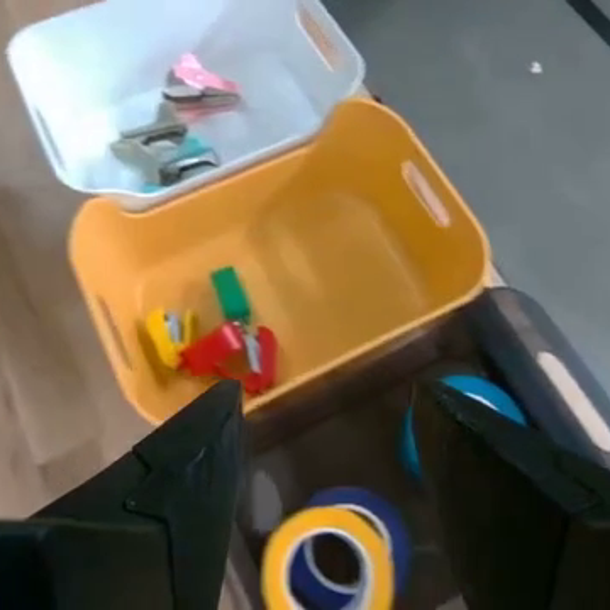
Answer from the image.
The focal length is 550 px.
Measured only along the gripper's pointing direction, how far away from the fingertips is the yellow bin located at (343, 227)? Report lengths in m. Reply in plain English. Measured along the approach axis, the fingertips are short of the yellow bin by 0.279 m.
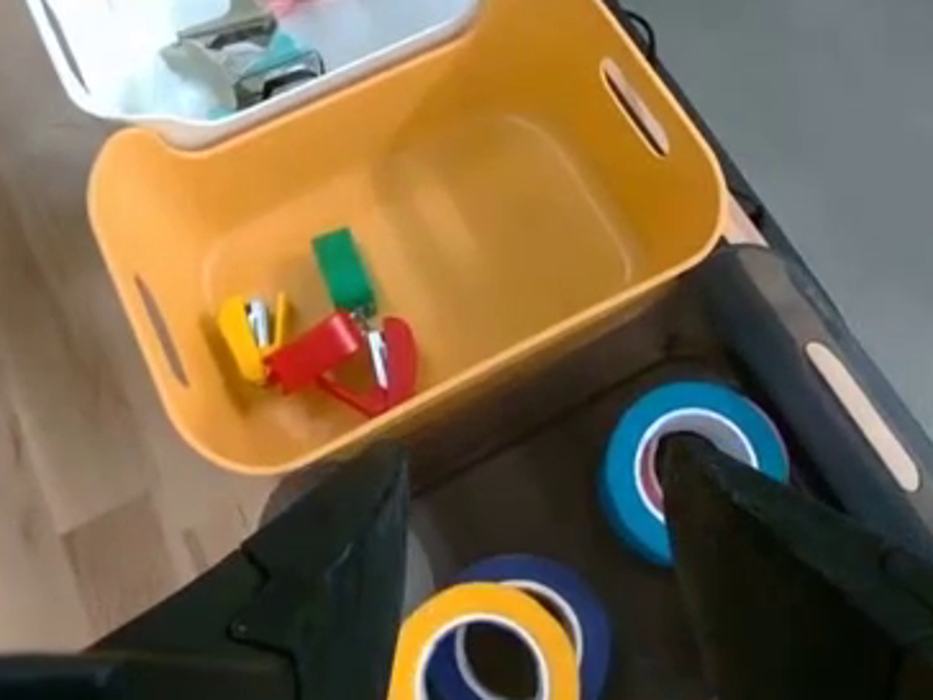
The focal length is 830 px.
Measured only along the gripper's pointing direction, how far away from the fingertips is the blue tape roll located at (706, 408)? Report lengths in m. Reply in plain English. Measured along the approach axis, the fingertips are short of the blue tape roll located at (706, 408) by 0.163 m.
